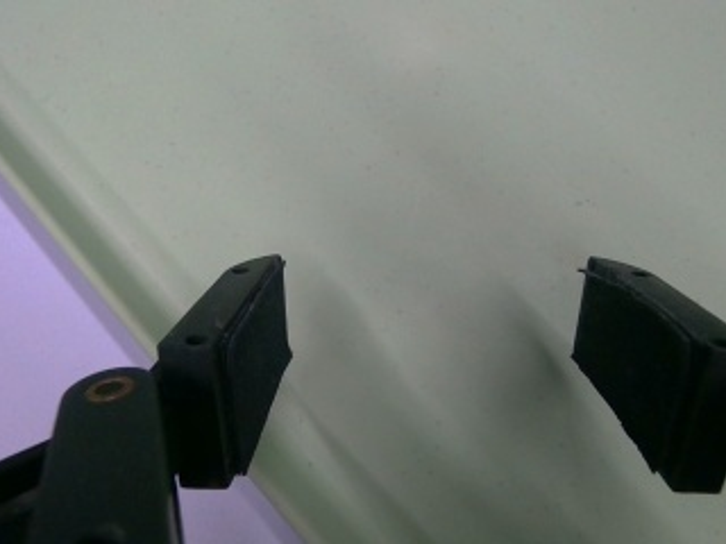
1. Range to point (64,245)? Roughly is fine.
The camera sees point (64,245) at a depth of 0.13 m.
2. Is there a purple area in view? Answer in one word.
Yes
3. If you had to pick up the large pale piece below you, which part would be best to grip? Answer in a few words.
Its edge on the left
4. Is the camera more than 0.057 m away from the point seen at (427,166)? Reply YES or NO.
YES
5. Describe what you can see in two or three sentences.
A smooth, pale grey-white surface with small specks and soft shadows fills most of the view. Its edge runs diagonally along the left, with a light purple area beyond it. My two black gripper fingers are open over the surface, with nothing held between them.
